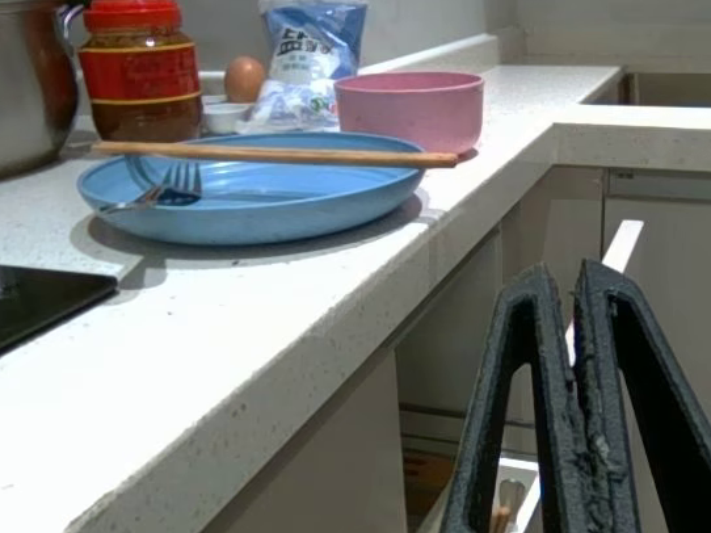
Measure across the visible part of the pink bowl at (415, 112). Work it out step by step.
Actual size ≈ 10.4 cm
Edges: (339, 112), (482, 112)
Size in the image = 482 − 339 = 143 px
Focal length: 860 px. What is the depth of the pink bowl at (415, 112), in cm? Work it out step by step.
Depth = focal length × actual size / size in the image = 860 × 10.4 / 143 = 62.5 cm
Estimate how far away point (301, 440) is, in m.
0.407
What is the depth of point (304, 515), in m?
0.419
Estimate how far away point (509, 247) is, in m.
0.793
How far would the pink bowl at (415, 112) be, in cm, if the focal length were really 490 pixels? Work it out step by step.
Depth = focal length × actual size / size in the image = 490 × 10.4 / 143 = 35.6 cm
